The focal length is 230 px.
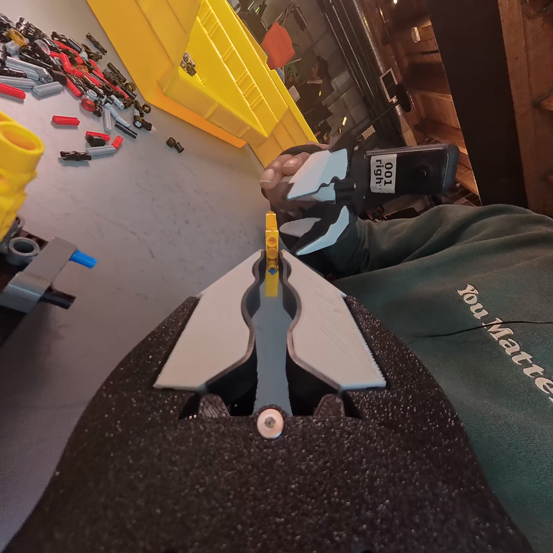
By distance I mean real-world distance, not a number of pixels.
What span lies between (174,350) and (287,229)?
0.182m

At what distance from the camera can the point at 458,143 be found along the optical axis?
4.368 meters

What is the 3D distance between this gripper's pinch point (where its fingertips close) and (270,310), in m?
0.107

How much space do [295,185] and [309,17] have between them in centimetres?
604.1

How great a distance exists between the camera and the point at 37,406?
0.088 meters

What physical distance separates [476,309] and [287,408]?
231 millimetres

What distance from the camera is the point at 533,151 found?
10.716ft

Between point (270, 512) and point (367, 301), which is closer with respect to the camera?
point (270, 512)

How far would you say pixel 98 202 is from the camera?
147 millimetres

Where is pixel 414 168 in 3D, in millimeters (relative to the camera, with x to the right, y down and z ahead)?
(136, -107, 229)

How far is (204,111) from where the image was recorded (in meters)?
0.269

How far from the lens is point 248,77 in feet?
1.241

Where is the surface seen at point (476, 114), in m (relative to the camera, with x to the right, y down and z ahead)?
(2.798, -2.265, 3.250)

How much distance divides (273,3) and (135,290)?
5.802 meters

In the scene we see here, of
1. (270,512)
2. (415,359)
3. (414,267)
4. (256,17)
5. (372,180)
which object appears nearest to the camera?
(270,512)

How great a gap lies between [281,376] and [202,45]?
529 millimetres

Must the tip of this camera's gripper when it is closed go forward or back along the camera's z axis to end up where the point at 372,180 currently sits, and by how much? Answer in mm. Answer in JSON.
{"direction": "forward", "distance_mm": 118}

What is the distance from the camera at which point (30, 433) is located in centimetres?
8.4

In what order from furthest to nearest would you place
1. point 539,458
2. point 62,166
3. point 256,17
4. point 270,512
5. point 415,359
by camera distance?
point 256,17 > point 539,458 > point 62,166 > point 415,359 > point 270,512

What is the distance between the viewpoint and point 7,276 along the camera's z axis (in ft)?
0.261

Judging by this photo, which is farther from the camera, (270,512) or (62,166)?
(62,166)

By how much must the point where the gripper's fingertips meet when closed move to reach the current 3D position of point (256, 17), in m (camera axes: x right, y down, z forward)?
(-0.306, -4.005, 3.447)

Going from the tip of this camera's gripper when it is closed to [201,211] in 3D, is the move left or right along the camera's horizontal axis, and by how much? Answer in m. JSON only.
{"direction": "left", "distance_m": 0.075}

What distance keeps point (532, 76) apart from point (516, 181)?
1320mm

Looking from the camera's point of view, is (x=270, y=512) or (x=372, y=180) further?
(x=372, y=180)

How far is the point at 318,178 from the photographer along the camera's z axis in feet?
0.571

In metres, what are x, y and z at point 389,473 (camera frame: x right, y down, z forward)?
(0.022, 0.038, 0.045)
